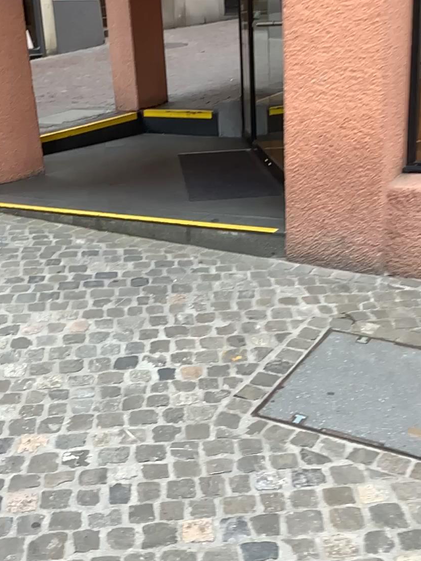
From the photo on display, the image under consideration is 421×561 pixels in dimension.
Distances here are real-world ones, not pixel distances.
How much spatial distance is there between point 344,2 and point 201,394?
1866 millimetres

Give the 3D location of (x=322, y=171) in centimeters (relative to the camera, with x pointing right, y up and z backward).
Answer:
(52, 51, -377)

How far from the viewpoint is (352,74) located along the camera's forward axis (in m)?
3.64

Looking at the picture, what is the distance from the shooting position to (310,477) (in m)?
2.41

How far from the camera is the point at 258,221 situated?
4.35 m

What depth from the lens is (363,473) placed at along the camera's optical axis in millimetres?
2415

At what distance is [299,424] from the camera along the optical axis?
267 cm

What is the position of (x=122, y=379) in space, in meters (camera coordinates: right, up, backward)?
(-0.33, -0.37, -3.02)

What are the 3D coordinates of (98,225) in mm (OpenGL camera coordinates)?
(-630, 314, -4601)

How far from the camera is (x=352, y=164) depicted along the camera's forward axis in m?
3.73

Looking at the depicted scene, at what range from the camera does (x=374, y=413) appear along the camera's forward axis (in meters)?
2.71

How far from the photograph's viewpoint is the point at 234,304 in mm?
3583

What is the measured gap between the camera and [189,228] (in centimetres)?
439

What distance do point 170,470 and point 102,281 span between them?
1583mm

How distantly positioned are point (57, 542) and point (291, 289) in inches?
71.3
